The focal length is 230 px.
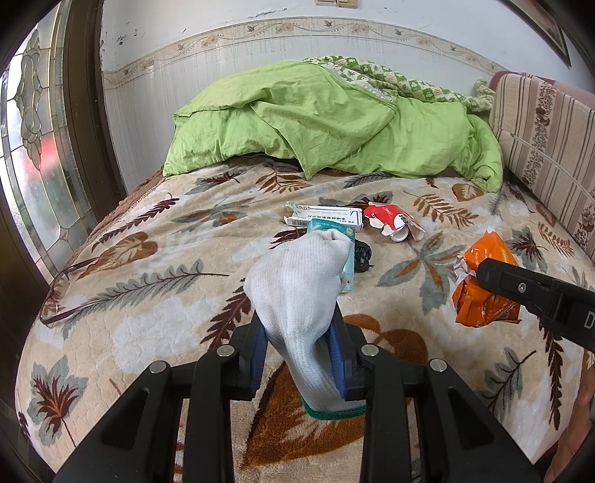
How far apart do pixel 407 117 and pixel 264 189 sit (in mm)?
473

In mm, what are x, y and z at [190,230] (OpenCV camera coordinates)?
(-177, -30, 353)

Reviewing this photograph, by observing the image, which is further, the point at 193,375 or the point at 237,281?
the point at 237,281

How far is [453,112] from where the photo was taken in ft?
1.661

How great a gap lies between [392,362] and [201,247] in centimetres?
30.0

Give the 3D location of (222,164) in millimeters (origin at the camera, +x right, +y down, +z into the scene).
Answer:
(-208, -236, 591)

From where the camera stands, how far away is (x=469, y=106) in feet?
1.725

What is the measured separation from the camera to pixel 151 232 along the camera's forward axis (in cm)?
35.8

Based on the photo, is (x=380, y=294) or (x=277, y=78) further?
(x=277, y=78)

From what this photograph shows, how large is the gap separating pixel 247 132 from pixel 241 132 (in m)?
0.019

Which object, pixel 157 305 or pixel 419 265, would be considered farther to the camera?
pixel 419 265

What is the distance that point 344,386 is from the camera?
0.216 feet

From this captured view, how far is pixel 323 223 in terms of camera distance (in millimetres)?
241

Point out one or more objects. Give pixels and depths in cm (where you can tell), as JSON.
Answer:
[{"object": "striped cushion", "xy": [547, 134]}, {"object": "stained-glass door", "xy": [34, 156]}, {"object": "green duvet", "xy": [327, 119], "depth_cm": 48.4}, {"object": "white sock", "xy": [298, 282], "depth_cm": 9.5}]

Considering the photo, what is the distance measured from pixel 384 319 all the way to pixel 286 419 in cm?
13.1

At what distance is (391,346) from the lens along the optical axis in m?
0.179

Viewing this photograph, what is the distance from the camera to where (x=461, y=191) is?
0.468 meters

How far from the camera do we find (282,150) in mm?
496
